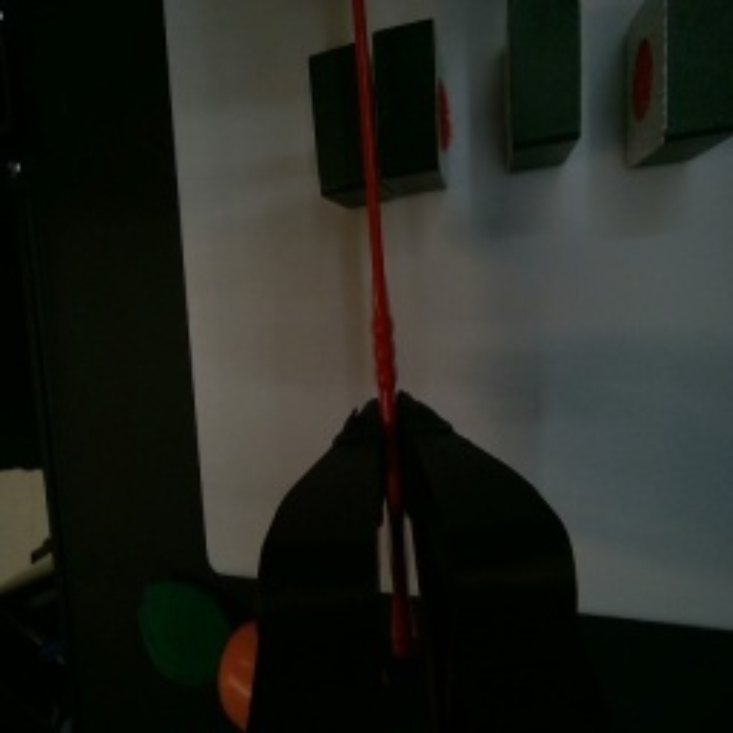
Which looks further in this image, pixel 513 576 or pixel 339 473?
pixel 339 473

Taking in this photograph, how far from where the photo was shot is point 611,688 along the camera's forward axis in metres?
0.191

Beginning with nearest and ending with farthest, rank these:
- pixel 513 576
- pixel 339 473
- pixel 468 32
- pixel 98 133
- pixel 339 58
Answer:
1. pixel 513 576
2. pixel 339 473
3. pixel 339 58
4. pixel 468 32
5. pixel 98 133

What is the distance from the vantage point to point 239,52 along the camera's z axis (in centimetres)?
21.3

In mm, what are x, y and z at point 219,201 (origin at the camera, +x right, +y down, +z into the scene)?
(-75, -62, 222)

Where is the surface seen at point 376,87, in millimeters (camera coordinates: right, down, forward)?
(2, -76, 161)

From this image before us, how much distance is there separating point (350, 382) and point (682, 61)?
14.9 centimetres

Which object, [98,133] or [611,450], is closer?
[611,450]

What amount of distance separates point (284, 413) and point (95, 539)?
142mm

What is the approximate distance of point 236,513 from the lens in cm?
23.5

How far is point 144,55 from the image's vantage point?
0.746 ft

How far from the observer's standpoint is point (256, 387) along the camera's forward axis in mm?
226

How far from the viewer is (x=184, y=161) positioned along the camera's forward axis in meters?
0.226

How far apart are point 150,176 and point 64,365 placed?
0.102 meters

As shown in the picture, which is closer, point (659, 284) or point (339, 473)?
point (339, 473)

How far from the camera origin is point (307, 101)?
0.674 ft

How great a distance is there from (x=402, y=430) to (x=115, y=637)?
0.813 ft

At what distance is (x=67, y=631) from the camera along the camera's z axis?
27.8 centimetres

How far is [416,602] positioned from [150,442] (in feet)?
0.516

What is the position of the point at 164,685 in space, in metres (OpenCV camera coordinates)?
(-0.120, 0.140, 0.260)

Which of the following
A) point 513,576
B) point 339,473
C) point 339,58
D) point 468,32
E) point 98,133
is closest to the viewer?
point 513,576

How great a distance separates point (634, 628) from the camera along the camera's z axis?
0.186 metres

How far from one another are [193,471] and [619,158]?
0.750ft
